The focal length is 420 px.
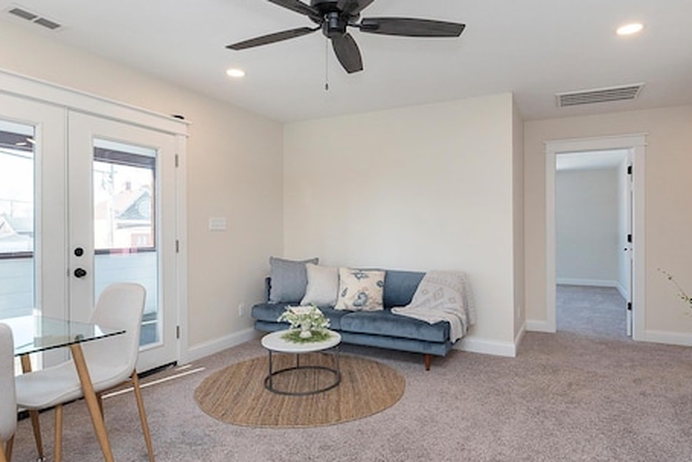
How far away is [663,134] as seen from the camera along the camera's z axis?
453cm

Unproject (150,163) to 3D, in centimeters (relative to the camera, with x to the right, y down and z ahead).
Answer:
(-171, -58, 366)

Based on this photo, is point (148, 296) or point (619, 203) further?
point (619, 203)

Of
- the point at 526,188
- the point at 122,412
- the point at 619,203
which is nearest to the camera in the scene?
the point at 122,412

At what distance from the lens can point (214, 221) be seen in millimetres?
4225

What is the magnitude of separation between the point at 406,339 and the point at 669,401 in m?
1.89

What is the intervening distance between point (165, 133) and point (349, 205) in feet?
6.87

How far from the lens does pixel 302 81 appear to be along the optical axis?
3747 millimetres

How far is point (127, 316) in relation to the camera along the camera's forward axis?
228cm

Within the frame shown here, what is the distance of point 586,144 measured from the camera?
4.81 metres

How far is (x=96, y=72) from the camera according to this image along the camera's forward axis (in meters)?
3.21

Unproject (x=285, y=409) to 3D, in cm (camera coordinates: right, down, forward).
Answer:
(-41, 121, 286)

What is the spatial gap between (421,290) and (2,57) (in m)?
3.63

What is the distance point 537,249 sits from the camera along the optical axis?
505 cm

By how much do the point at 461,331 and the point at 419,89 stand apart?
89.1 inches

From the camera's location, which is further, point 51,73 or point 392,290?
point 392,290

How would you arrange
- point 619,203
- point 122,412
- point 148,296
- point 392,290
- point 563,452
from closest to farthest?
point 563,452
point 122,412
point 148,296
point 392,290
point 619,203

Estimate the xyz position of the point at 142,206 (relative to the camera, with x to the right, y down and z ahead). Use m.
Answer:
(-1.75, -0.21, 3.61)

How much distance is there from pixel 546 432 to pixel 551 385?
85 cm

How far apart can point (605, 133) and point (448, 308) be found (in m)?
2.84

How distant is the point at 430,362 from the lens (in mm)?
3785

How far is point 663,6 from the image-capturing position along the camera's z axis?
2.49 meters
